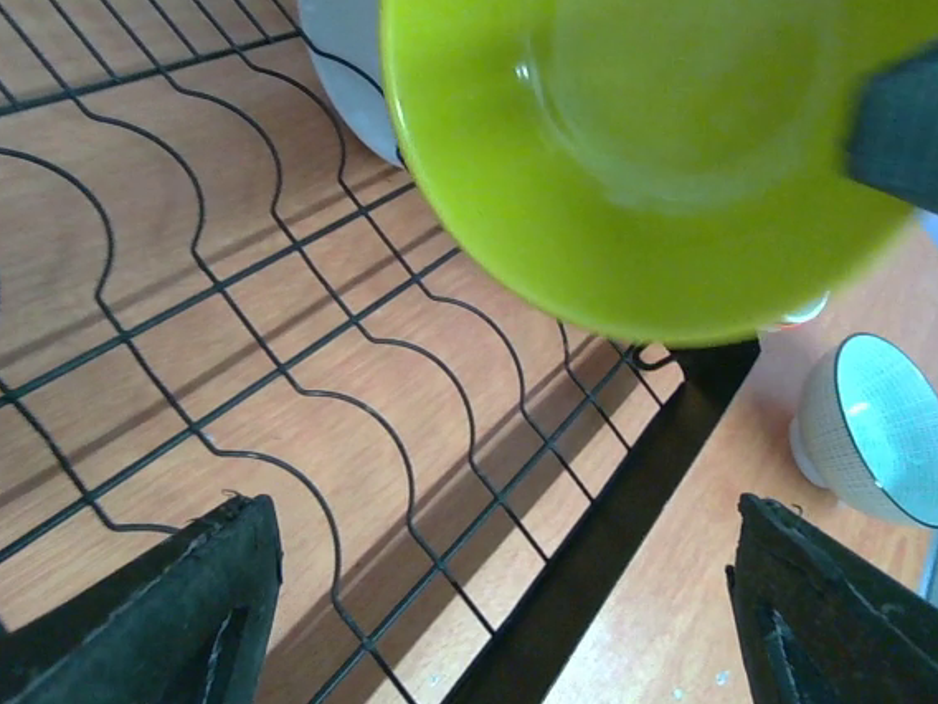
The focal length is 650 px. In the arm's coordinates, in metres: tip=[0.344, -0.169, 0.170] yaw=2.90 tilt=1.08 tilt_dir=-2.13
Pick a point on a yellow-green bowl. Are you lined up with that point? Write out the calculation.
Yellow-green bowl: pixel (623, 91)
Where the gripper would land if it went straight down: (264, 618)
Gap right in the picture ≈ 0.034 m
Gap up in the picture ≈ 0.113 m
Picture right, in the arm's axes = (cos(yaw), sin(yaw)) = (cos(2.90), sin(2.90)) = (-0.971, 0.239)
Picture up, in the arm's axes = (-sin(yaw), cos(yaw)) = (-0.239, -0.971)
Move = gap right · picture right + gap up · picture up = 0.034 · (-0.971, 0.239) + 0.113 · (-0.239, -0.971) = (-0.060, -0.102) m
New position = tip + move = (0.344, -0.169) + (-0.060, -0.102) = (0.284, -0.271) m
Length of the move = √((-0.060)² + (-0.102)²) = 0.118 m
Lined up (within 0.02 m)? 0.118 ≥ 0.02, so no
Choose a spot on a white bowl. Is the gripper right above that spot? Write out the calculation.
White bowl: pixel (872, 433)
Where the gripper would land if it went straight down: (264, 618)
Gap right in the picture ≈ 0.354 m
Gap up in the picture ≈ 0.125 m
Picture right, in the arm's axes = (cos(yaw), sin(yaw)) = (cos(2.90), sin(2.90)) = (-0.971, 0.239)
Picture up, in the arm's axes = (-sin(yaw), cos(yaw)) = (-0.239, -0.971)
Move = gap right · picture right + gap up · picture up = 0.354 · (-0.971, 0.239) + 0.125 · (-0.239, -0.971) = (-0.374, -0.037) m
New position = tip + move = (0.344, -0.169) + (-0.374, -0.037) = (-0.030, -0.206) m
Length of the move = √((-0.374)² + (-0.037)²) = 0.376 m
Lined up (within 0.02 m)? 0.376 ≥ 0.02, so no
